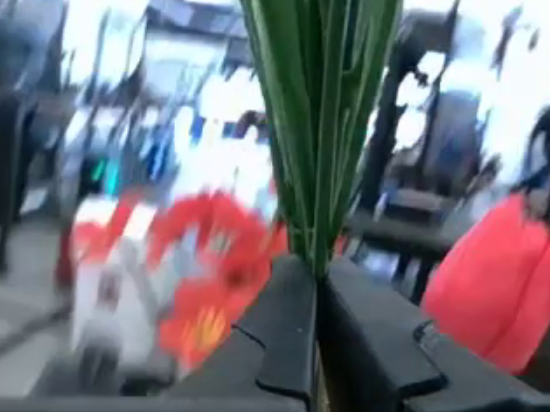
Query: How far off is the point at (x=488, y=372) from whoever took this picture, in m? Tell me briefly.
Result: Roughly 0.06 m.
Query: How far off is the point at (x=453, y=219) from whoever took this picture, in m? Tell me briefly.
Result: Roughly 1.37 m.
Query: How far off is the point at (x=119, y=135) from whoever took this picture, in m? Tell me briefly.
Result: Roughly 3.94 m.
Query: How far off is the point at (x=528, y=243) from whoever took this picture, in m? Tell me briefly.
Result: Roughly 0.20 m.
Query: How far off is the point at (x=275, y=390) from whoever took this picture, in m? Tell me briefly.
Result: Roughly 0.06 m.
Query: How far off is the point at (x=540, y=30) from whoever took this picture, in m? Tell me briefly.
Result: Roughly 3.36 m.
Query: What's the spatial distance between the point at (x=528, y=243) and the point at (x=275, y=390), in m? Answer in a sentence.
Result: It's about 0.17 m.
